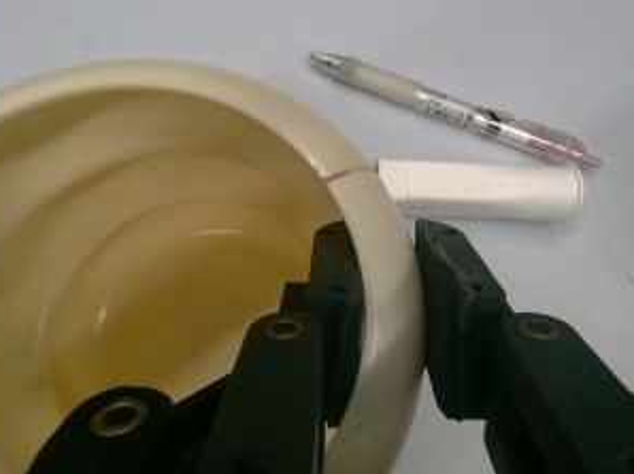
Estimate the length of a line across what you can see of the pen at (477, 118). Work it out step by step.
Real size ≈ 14.9 cm
Edge pixels: (310, 61), (600, 161)
Size in the image = √((600 − 310)² + (161 − 61)²) = 307 px
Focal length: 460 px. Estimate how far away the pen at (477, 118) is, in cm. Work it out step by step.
Depth = focal length × real size ÷ size in the image = 460 × 14.9 ÷ 307 = 22.3 cm
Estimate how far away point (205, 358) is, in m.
0.173
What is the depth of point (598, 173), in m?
0.231
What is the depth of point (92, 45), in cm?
20.7
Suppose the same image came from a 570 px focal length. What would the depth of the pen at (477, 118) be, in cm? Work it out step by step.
Depth = focal length × real size ÷ size in the image = 570 × 14.9 ÷ 307 = 27.7 cm
